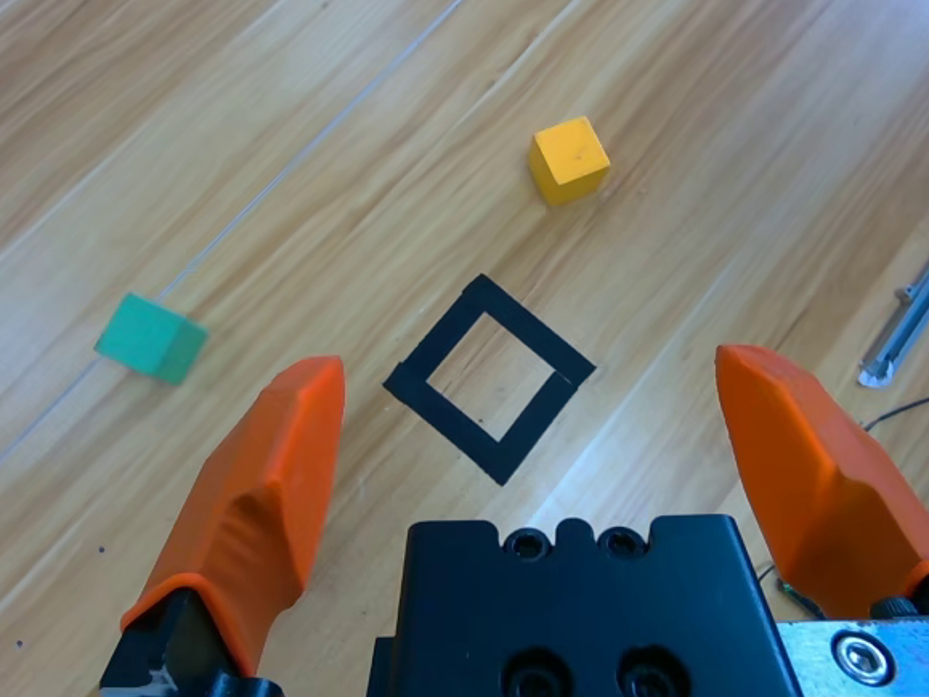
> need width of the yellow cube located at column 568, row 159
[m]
roughly 0.053 metres
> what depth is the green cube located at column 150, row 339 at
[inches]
roughly 14.8 inches
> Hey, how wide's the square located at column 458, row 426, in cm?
roughly 10.1 centimetres
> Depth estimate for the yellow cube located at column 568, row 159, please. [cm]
roughly 41.9 centimetres
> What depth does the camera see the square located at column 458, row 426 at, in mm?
roughly 416 millimetres
